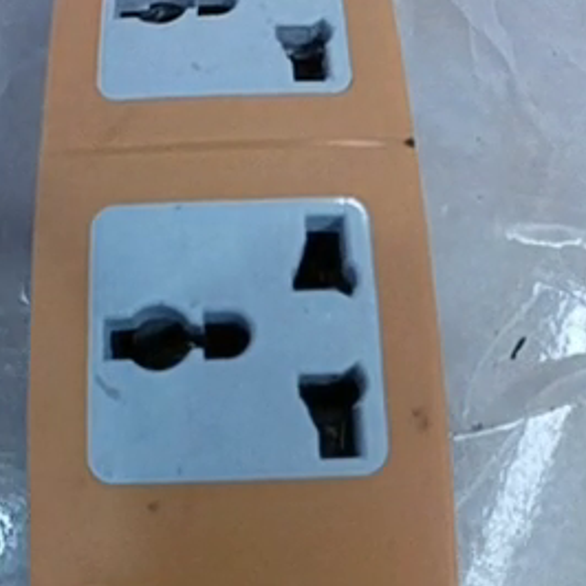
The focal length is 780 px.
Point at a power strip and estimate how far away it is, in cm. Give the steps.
Position in the image: (245, 567)
Opposite edges: (31, 401), (440, 393)
Size in pixels = √((440 − 31)² + (401 − 393)²) = 409 px
Actual size ≈ 4.6 cm
Distance = focal length × actual size / size in pixels = 780 × 4.6 / 409 = 8.8 cm
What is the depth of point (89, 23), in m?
0.097
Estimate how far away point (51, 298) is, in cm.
8.8
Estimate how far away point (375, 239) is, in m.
0.090
